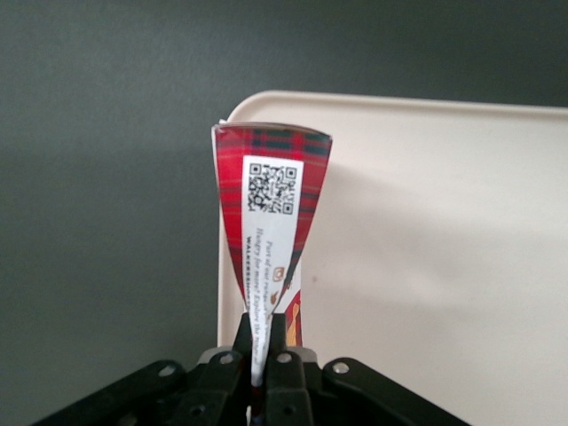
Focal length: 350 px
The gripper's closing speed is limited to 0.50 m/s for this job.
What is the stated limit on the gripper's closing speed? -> The closing speed is limited to 0.50 m/s.
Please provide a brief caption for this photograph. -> Gripper holding a tartan package
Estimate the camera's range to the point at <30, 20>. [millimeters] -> 227 millimetres.
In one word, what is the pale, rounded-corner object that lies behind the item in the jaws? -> Tray
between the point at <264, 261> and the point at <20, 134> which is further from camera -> The point at <20, 134>.
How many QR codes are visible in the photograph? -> There is one QR code visible.
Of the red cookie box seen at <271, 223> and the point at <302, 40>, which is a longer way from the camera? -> The point at <302, 40>.
